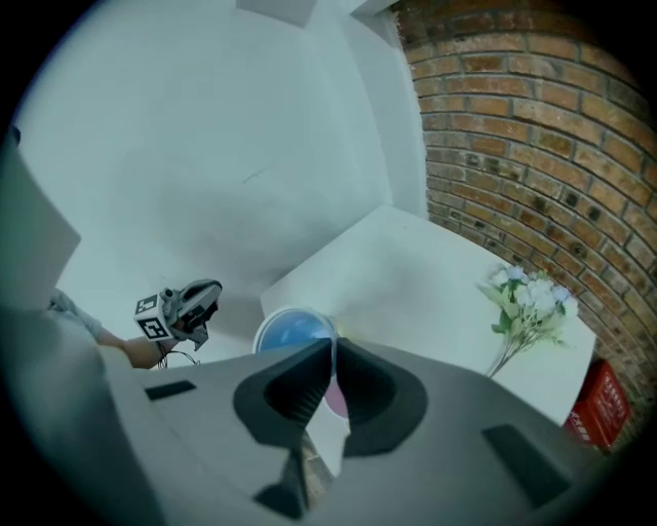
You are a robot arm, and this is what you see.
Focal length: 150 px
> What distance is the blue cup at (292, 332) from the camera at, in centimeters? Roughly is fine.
approx. 13 cm
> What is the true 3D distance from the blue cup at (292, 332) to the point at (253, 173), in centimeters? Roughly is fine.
approx. 49 cm
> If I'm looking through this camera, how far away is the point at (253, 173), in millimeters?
approx. 409 mm
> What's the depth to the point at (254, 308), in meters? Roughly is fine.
approx. 0.66 m
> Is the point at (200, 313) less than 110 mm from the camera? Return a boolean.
false
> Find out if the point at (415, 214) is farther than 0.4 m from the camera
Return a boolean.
true
